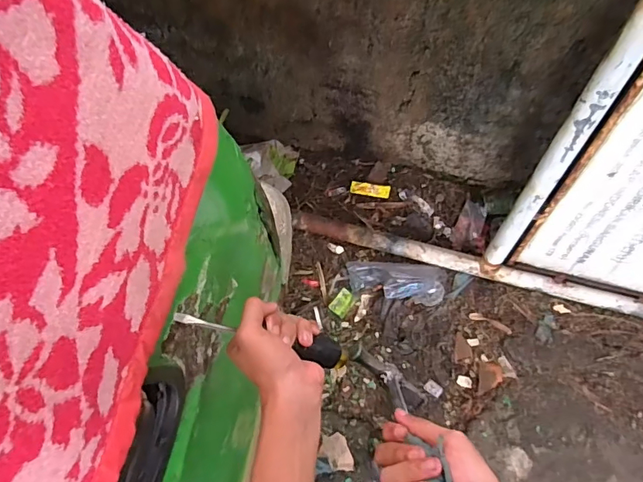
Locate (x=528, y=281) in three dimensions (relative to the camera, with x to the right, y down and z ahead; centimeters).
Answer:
(59.6, 11.7, 135.1)

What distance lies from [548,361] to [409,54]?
0.914 metres

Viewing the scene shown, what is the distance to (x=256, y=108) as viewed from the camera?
1.420 metres

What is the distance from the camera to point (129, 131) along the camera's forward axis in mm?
308

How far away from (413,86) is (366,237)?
0.448m

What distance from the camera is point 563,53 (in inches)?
38.61

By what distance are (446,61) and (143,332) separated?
0.953 m

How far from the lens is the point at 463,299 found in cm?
139.7

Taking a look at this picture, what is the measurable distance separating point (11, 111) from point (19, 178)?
33 millimetres

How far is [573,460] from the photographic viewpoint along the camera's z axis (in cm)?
124.2

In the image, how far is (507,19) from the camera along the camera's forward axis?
3.058 feet

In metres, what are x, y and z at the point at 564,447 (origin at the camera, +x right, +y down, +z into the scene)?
(0.648, 0.552, 1.252)

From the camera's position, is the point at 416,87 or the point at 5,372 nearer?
the point at 5,372

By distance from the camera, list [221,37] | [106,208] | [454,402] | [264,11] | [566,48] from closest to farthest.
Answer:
[106,208] < [566,48] < [264,11] < [221,37] < [454,402]

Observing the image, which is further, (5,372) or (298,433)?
(298,433)

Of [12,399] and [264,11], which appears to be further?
[264,11]

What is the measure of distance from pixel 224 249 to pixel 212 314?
2.74 inches

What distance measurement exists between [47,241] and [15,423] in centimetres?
9.9

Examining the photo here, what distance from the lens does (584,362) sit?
1316 millimetres

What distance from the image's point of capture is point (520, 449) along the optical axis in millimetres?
1254

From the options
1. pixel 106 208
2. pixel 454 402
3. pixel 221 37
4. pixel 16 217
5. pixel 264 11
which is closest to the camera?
pixel 16 217

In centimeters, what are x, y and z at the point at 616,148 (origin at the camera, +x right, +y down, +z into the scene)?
(61.7, -19.3, 98.1)

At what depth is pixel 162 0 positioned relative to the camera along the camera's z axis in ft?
3.715
